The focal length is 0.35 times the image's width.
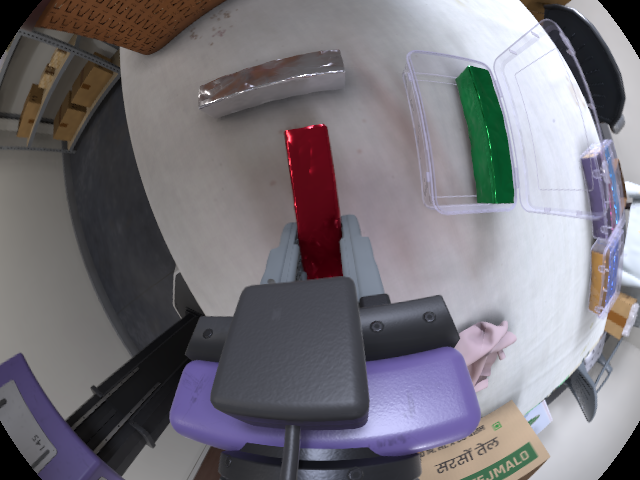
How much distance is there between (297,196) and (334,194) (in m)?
0.023

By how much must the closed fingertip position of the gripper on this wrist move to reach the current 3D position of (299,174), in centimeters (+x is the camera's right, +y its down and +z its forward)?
(-1.5, -3.7, -2.5)

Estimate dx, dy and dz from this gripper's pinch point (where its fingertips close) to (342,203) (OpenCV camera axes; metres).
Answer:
(0.021, -0.033, 0.064)

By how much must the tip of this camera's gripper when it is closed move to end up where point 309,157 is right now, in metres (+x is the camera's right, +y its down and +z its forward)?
(-0.008, -0.048, -0.027)

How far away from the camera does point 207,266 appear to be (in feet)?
0.812

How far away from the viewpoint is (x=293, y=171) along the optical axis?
0.439 ft

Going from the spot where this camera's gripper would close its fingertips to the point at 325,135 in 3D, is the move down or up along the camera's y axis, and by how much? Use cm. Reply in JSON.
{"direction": "up", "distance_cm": 6.2}

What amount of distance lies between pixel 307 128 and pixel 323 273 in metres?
0.094

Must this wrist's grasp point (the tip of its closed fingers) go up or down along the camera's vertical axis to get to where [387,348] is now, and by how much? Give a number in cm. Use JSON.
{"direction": "down", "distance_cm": 3.5}

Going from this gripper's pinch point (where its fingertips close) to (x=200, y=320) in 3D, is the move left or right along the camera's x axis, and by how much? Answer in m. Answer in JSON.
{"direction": "left", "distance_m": 0.050}

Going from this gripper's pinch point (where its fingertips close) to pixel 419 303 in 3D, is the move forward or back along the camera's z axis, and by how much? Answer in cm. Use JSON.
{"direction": "back", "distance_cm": 9.0}

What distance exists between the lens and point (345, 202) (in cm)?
22.1

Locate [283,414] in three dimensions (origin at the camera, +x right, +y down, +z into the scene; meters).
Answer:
(-0.006, 0.030, 0.030)

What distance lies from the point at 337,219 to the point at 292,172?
4.1 cm

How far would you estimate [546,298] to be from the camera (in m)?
0.214

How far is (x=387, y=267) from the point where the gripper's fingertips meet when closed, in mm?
105

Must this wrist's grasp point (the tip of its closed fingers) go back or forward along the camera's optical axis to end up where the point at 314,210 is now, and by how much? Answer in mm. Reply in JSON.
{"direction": "back", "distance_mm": 22}

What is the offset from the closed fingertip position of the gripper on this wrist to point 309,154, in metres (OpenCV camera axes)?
(-0.008, -0.050, -0.028)

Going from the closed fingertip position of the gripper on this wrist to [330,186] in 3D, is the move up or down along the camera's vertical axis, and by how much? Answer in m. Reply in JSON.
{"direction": "up", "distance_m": 0.029}

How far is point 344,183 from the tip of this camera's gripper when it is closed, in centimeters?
8.4
